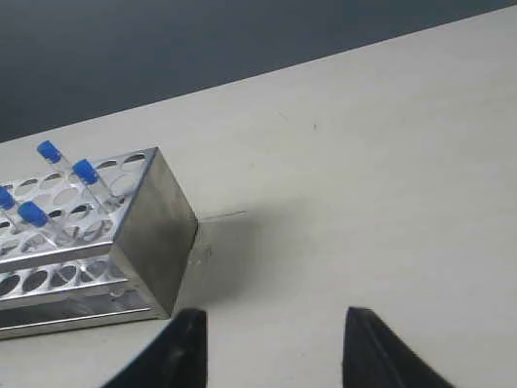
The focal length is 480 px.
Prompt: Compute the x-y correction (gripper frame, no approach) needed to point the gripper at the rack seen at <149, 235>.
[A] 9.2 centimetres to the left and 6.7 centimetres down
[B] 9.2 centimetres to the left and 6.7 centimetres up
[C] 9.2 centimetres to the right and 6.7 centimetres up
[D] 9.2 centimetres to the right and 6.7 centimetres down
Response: A

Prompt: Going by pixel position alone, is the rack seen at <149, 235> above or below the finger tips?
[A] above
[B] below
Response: A

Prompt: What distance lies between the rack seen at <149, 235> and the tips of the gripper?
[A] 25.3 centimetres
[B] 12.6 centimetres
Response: A

